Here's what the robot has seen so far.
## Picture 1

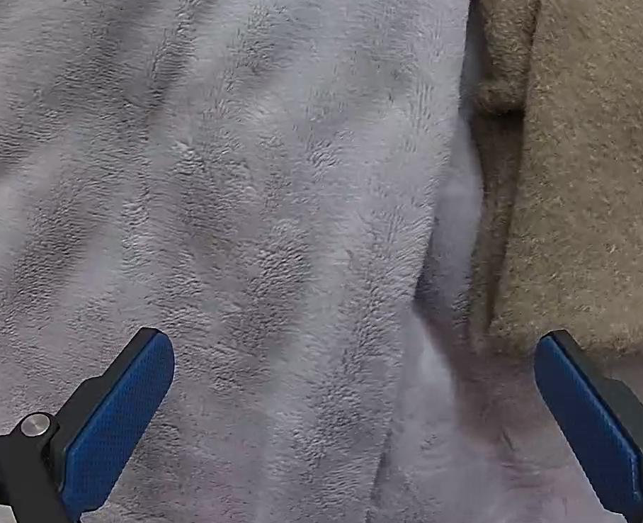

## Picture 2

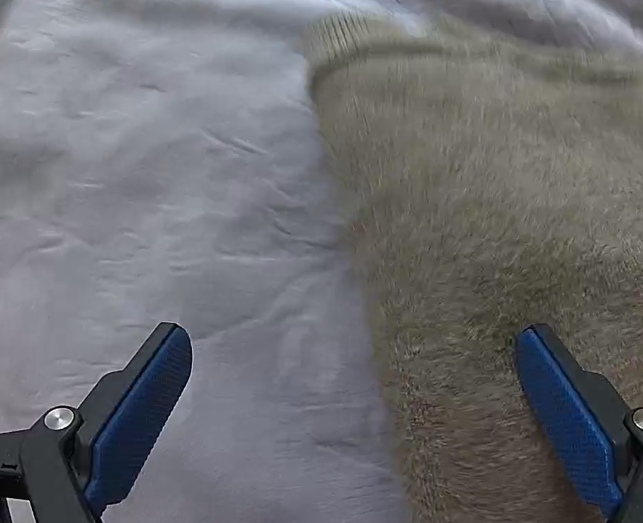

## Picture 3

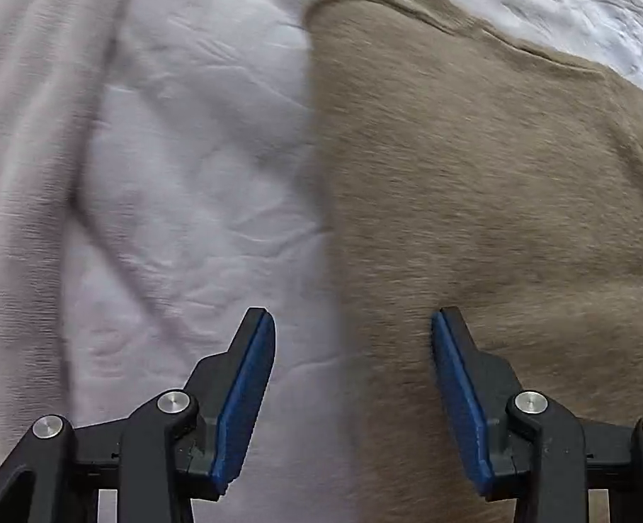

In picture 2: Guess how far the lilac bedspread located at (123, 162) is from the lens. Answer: 0.184 m
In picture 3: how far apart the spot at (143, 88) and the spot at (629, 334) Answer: 0.231 m
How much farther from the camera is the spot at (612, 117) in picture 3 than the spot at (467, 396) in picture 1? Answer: 0.023 m
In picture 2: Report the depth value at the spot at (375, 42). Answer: 0.169 m
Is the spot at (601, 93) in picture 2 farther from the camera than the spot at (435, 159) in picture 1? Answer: Yes
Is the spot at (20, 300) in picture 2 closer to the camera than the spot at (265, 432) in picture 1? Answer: No
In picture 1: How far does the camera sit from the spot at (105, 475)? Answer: 0.073 m
